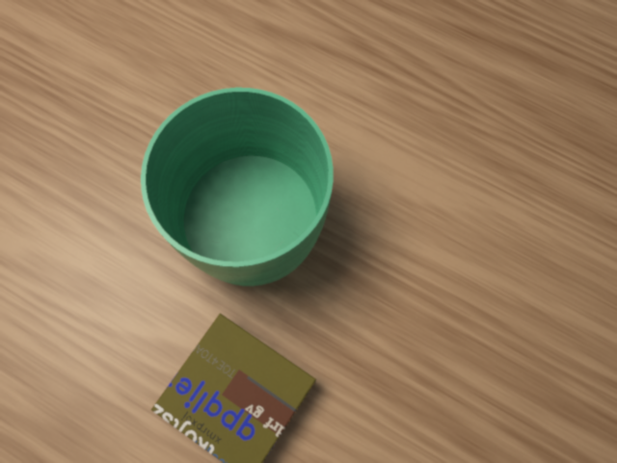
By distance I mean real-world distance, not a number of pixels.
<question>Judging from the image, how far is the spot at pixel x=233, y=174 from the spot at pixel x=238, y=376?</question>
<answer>146 mm</answer>
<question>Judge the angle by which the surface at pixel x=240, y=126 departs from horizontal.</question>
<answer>86°</answer>
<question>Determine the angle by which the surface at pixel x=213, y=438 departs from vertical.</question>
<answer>90°</answer>
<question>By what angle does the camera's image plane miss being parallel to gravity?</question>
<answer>73°</answer>
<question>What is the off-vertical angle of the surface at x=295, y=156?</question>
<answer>7°</answer>
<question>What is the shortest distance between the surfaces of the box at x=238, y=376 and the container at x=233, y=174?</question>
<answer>21 mm</answer>
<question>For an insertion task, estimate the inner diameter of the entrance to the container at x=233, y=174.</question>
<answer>107 mm</answer>
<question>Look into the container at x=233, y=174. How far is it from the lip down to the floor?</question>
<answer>83 mm</answer>
